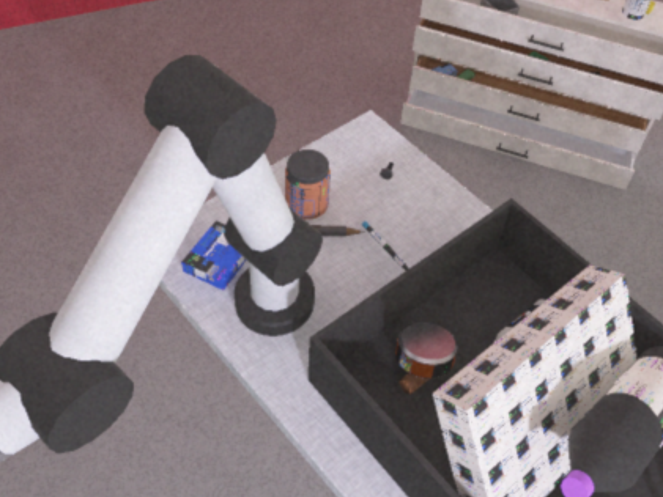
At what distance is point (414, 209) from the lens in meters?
1.31

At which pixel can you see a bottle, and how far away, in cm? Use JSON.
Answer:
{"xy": [629, 423], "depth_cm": 87.1}

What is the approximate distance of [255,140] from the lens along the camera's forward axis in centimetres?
78.9

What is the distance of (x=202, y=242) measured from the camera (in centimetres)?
121.6

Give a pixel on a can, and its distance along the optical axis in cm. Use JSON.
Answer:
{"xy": [425, 349], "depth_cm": 106.6}

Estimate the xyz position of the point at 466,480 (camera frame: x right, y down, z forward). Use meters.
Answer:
(0.162, 0.275, 0.922)

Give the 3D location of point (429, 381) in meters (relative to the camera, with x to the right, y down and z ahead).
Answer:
(0.142, 0.192, 1.115)

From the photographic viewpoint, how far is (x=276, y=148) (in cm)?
261.1

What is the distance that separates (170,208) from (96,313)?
4.72 inches

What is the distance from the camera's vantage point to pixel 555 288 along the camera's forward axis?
1.19 metres

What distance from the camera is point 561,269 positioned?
1.15 m

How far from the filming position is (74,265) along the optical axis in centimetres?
229.9

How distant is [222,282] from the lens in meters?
1.18

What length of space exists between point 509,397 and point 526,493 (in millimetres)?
144

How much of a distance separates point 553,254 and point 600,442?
0.36 meters

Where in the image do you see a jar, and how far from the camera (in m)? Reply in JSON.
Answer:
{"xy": [307, 183], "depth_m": 1.209}
